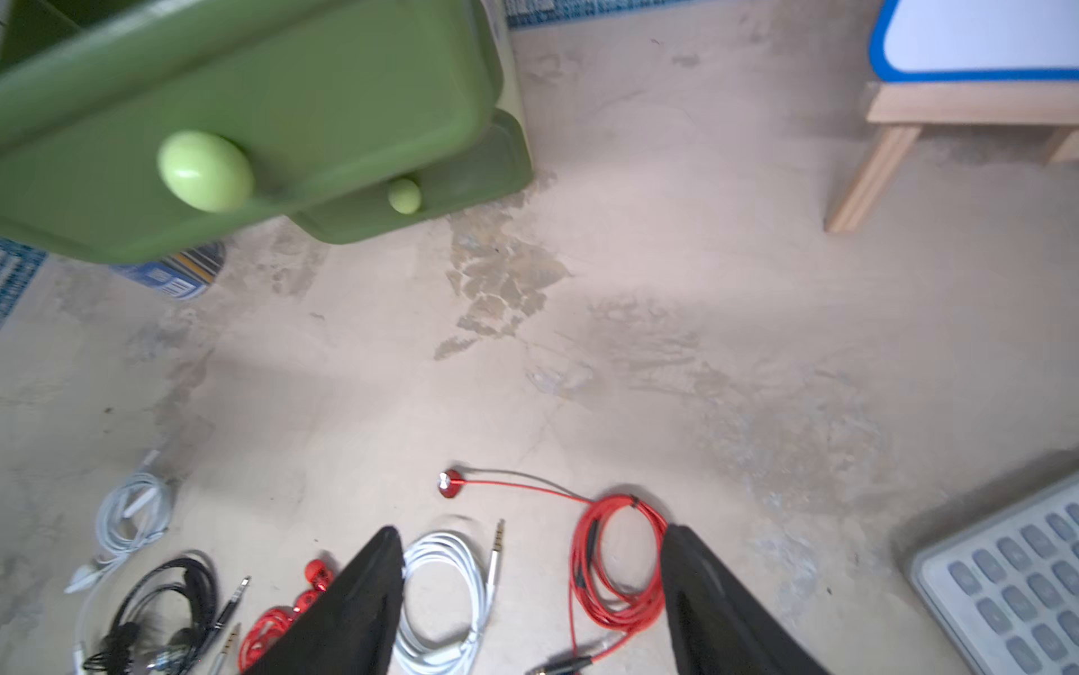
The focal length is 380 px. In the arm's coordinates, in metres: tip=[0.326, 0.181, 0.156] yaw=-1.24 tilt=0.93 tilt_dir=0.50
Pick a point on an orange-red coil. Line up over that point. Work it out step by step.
Orange-red coil: pixel (618, 561)
Going straight down, the gripper lands at: (589, 540)
Gap right in the picture ≈ 0.014 m
Gap up in the picture ≈ -0.010 m
Picture right, in the arm's axes = (cos(yaw), sin(yaw)) = (cos(-1.24), sin(-1.24)) = (0.325, -0.946)
Picture up, in the arm's axes = (-sin(yaw), cos(yaw)) = (0.946, 0.325)
Move = gap right × picture right + gap up × picture up = 0.014 × (0.325, -0.946) + (-0.010) × (0.946, 0.325) = (-0.005, -0.016) m
New position = tip + move = (0.326, 0.181) + (-0.005, -0.016) = (0.321, 0.165) m
Length of the move = √((-0.005)² + (-0.016)²) = 0.017 m
Lined up already (within 0.02 m)? 0.017 < 0.02, so yes
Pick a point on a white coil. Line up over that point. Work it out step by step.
White coil: pixel (450, 597)
Going straight down, the gripper lands at: (589, 540)
Gap right in the picture ≈ -0.087 m
Gap up in the picture ≈ -0.031 m
Picture right, in the arm's axes = (cos(yaw), sin(yaw)) = (cos(-1.24), sin(-1.24)) = (0.325, -0.946)
Picture up, in the arm's axes = (-sin(yaw), cos(yaw)) = (0.946, 0.325)
Move = gap right × picture right + gap up × picture up = -0.087 × (0.325, -0.946) + (-0.031) × (0.946, 0.325) = (-0.058, 0.072) m
New position = tip + move = (0.326, 0.181) + (-0.058, 0.072) = (0.268, 0.253) m
Length of the move = √((-0.058)² + 0.072²) = 0.092 m
Lined up already (within 0.02 m)? 0.092 ≥ 0.02, so no
